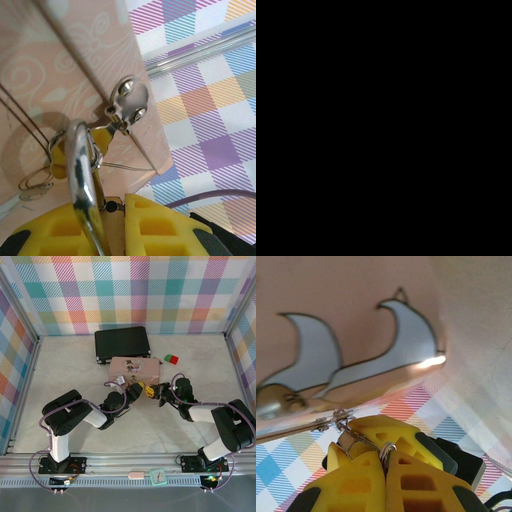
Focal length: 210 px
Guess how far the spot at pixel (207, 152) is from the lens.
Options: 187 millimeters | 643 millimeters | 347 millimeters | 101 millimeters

643 millimeters

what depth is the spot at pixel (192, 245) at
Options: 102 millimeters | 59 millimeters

59 millimeters

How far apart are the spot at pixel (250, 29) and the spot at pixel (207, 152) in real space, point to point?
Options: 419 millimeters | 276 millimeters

419 millimeters

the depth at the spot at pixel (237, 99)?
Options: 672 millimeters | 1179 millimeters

672 millimeters

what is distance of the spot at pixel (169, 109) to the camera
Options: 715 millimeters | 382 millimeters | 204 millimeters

715 millimeters

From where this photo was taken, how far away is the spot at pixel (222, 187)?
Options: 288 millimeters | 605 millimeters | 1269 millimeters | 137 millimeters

605 millimeters

